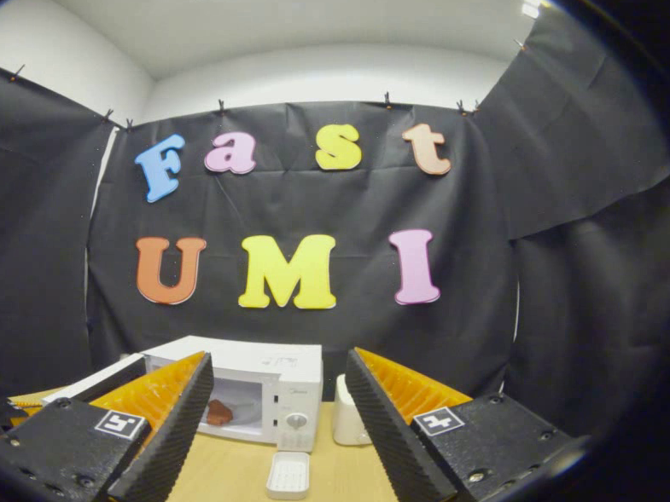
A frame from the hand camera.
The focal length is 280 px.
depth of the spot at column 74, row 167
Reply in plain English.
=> The camera sees the spot at column 74, row 167 at a depth of 32.0 in.
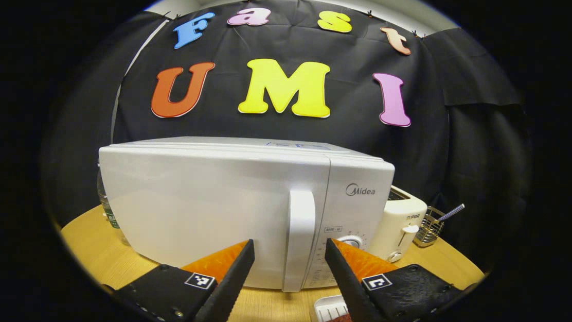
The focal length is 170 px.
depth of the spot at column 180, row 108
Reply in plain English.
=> The camera sees the spot at column 180, row 108 at a depth of 21.0 in.
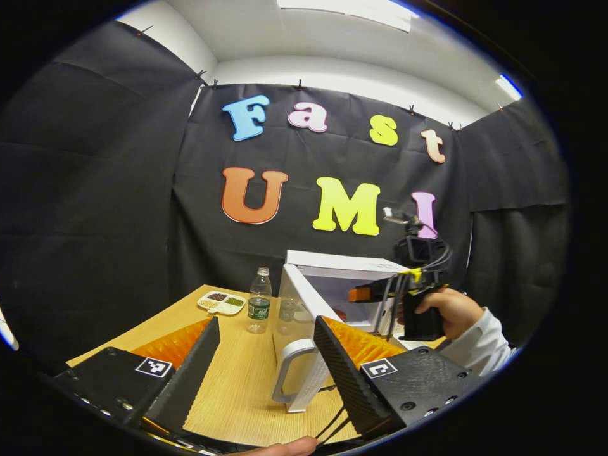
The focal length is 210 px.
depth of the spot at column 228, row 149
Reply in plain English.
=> The camera sees the spot at column 228, row 149 at a depth of 34.6 in.
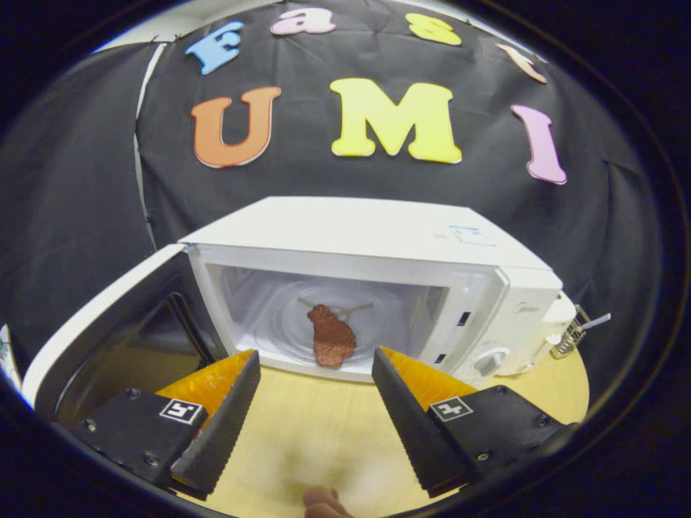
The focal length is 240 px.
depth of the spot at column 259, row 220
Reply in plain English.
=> The camera sees the spot at column 259, row 220 at a depth of 11.7 in.
